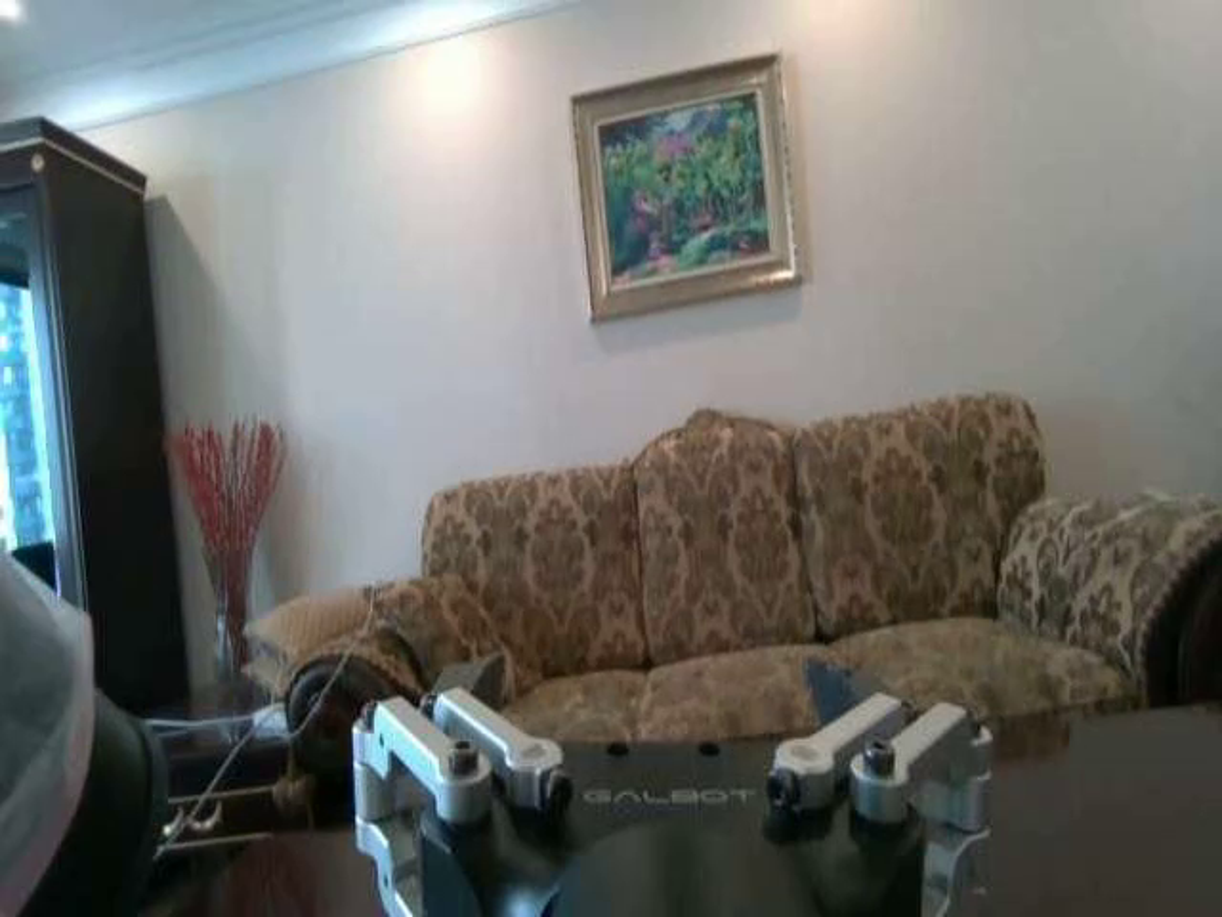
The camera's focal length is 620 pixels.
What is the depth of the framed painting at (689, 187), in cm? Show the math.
Real span ≈ 79.1 cm
Edges: (580, 197), (789, 178)
Span in pixels = √((789 − 580)² + (197 − 178)²) = 210 px
Depth = focal length × real span ÷ span in pixels = 620 × 79.1 ÷ 210 = 233.5 cm
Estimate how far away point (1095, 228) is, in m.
2.193
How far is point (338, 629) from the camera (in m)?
1.969
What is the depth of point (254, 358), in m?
2.544
